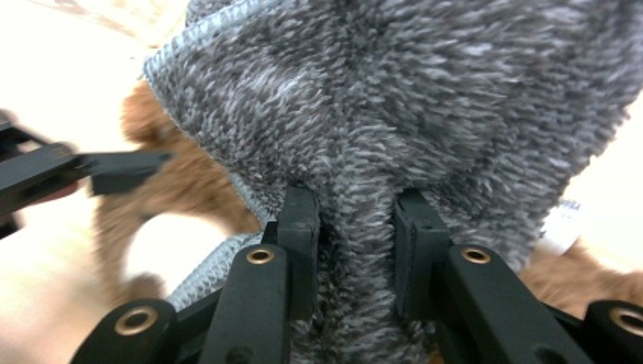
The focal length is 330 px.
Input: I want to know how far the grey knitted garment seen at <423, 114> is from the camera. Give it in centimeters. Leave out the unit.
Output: 7.8
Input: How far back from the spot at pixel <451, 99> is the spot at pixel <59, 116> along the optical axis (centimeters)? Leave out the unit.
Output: 18.6
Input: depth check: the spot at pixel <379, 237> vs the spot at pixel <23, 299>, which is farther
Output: spot at pixel <23, 299>
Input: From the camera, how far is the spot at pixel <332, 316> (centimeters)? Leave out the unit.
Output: 8.9
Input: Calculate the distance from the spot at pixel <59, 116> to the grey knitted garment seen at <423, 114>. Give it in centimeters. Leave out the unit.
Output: 29.6
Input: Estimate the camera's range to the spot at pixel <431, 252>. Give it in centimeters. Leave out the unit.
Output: 7.4
